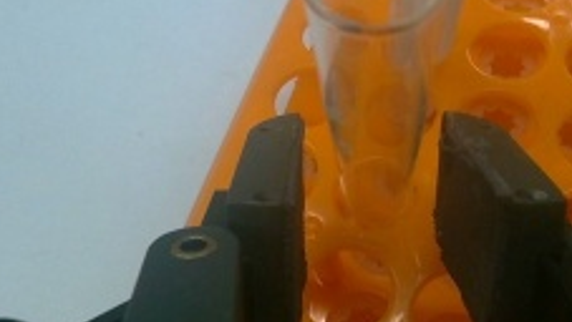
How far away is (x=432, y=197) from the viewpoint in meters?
0.12

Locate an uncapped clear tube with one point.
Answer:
(371, 26)

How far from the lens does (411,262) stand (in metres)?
0.11

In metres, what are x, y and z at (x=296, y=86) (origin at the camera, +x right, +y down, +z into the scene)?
(0.003, -0.019, 0.143)

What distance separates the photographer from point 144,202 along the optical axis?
0.626ft

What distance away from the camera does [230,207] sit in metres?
0.07

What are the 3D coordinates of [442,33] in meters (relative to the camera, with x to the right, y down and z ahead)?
(0.036, -0.030, 0.125)

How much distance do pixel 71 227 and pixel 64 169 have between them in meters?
0.03

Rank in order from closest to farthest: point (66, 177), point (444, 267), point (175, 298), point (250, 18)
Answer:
point (175, 298) → point (444, 267) → point (66, 177) → point (250, 18)

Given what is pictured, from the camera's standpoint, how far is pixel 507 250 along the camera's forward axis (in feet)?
0.24

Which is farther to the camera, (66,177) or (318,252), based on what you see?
(66,177)

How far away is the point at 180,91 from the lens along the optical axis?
21.5cm

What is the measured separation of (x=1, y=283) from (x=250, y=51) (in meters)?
0.12

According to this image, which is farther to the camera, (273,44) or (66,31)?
(66,31)

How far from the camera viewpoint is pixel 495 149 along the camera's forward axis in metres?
0.09

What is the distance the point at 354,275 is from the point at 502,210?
0.05 m

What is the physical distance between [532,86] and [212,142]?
0.369 ft

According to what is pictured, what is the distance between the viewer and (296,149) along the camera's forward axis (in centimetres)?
9.2
